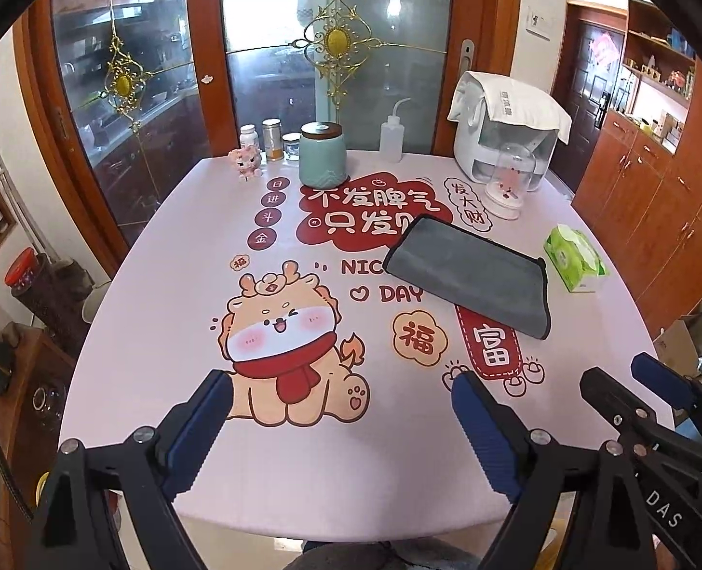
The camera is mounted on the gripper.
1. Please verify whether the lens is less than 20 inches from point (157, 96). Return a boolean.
false
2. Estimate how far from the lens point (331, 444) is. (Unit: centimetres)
Approximately 31.0 centimetres.
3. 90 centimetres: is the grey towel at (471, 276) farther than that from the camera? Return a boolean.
false
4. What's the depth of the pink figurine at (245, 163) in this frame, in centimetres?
Approximately 64.8 centimetres.
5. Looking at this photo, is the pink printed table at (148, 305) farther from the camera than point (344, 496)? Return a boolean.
true
